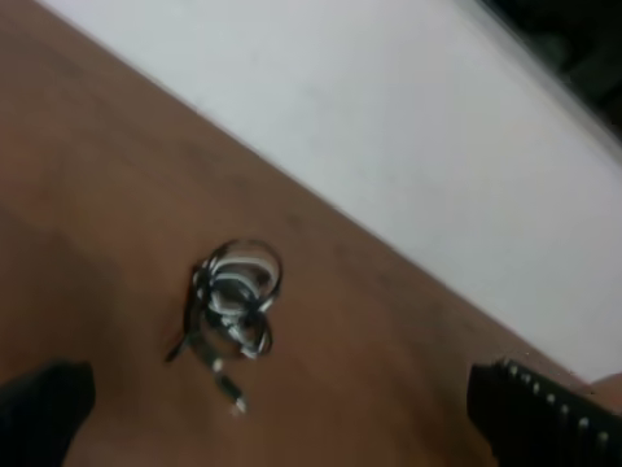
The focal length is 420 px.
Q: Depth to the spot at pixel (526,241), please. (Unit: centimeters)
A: 78.5 cm.
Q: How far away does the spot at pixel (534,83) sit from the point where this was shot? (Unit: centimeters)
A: 59.7 cm.
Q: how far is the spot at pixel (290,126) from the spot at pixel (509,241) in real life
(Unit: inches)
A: 17.7 in.
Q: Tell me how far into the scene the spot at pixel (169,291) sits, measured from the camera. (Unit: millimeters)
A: 456 mm.
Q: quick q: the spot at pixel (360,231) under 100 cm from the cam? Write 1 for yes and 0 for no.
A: 1
